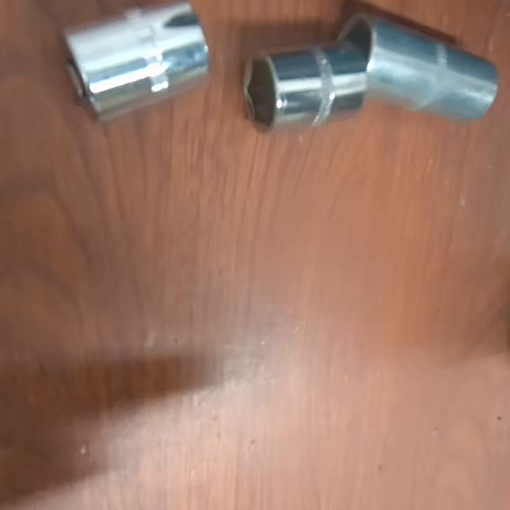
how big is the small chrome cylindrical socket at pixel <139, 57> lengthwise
1.0 in
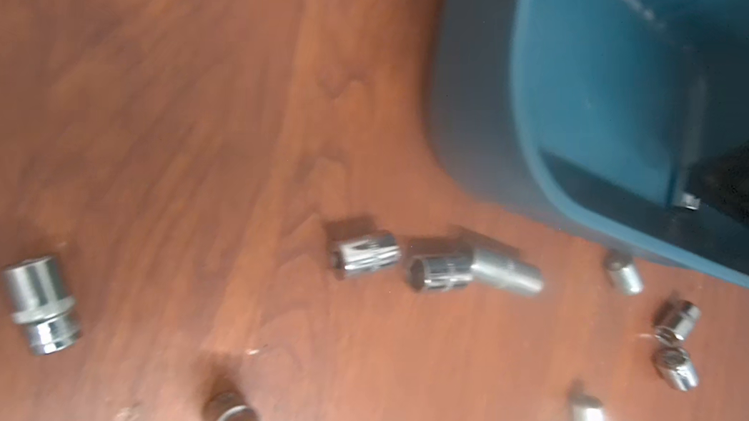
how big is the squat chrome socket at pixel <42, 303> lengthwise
1.0 in
